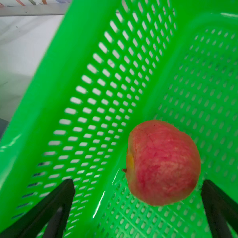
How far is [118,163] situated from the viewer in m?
0.147

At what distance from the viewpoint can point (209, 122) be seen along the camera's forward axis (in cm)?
11.5

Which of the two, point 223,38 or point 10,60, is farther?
point 10,60

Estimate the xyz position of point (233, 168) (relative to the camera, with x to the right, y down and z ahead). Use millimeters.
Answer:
(98, 40, 104)

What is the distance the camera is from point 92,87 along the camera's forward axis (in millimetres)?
91

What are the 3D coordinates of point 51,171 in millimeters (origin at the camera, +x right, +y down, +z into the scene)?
(-45, 33, 99)

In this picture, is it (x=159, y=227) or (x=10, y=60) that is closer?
(x=159, y=227)

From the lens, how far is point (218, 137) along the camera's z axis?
11.0 cm

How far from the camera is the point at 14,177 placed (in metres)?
0.083

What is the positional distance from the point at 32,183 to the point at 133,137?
7.3cm

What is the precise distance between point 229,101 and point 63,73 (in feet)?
0.443

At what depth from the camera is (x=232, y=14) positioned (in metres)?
0.112

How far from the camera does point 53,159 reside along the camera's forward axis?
0.096 m

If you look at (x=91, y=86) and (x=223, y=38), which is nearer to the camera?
(x=91, y=86)

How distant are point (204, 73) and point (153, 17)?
0.069 m

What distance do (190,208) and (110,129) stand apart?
0.324 feet

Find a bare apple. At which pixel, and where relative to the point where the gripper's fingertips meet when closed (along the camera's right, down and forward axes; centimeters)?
(163, 162), offset (1.2, -2.3, -2.0)

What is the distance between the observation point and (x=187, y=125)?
123 millimetres
